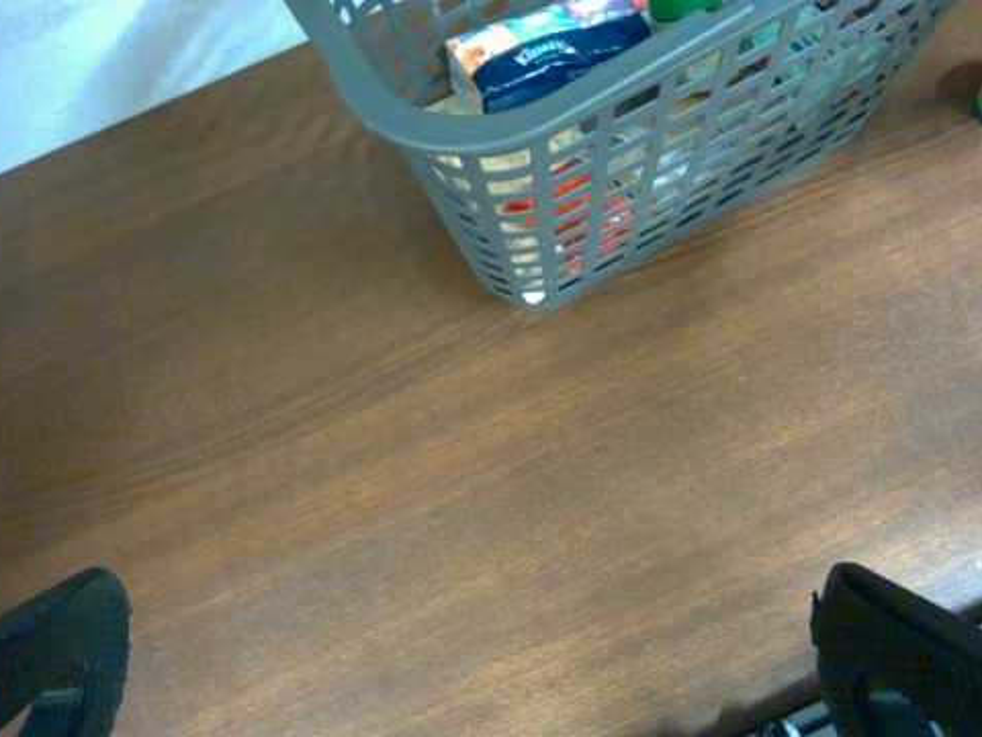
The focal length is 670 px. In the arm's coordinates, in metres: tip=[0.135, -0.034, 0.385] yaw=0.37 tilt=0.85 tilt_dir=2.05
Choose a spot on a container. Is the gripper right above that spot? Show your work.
Container: at (712, 111)
Spot straight below the gripper: (567, 635)
Error right in the image ≈ 0.096 m
Error up in the image ≈ 0.270 m
Image right, in the arm's axes = (cos(yaw), sin(yaw)) = (cos(0.37), sin(0.37)) = (0.932, 0.362)
Image up, in the arm's axes = (-sin(yaw), cos(yaw)) = (-0.362, 0.932)
Move = error right × image right + error up × image up = 0.096 × (0.932, 0.362) + 0.270 × (-0.362, 0.932) = (-0.008, 0.286) m
Goal = tip + move = (0.135, -0.034) + (-0.008, 0.286) = (0.127, 0.252) m
Length of the move = √((-0.008)² + 0.286²) = 0.286 m
Lined up (within 0.02 m)? 0.286 ≥ 0.02, so no
